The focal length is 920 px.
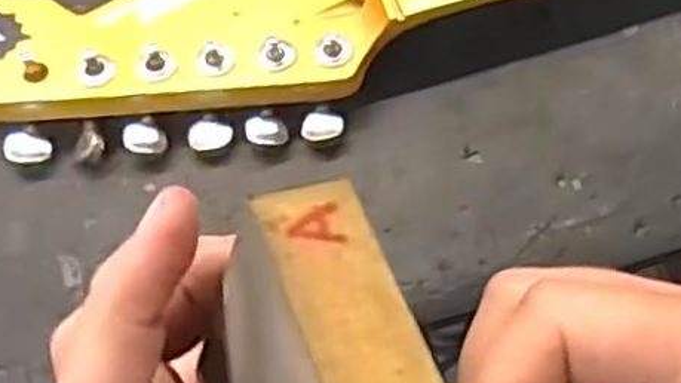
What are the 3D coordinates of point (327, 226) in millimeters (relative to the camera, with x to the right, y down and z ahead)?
(-2, 8, 218)

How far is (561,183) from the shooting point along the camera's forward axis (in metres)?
0.381

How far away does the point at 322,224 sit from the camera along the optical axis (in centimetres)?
21.8

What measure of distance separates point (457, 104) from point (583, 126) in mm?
57

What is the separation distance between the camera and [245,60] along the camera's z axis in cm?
39.0

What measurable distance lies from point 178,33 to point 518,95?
0.483 ft

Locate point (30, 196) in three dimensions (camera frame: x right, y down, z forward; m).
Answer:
(-0.124, 0.001, 0.402)

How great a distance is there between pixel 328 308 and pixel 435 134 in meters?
0.202

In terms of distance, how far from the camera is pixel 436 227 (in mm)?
379

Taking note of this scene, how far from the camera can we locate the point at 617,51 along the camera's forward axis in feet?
1.323

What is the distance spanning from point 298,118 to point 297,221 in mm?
184

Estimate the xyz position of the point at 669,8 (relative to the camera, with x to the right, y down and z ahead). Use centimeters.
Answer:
(15.6, -8.7, 41.5)

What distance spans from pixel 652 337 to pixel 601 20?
0.243 meters

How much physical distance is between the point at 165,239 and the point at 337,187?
40 mm

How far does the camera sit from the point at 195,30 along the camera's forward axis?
1.300 feet

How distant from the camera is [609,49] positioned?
0.403 meters

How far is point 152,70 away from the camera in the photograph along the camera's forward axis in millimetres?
389

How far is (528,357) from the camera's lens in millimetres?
215
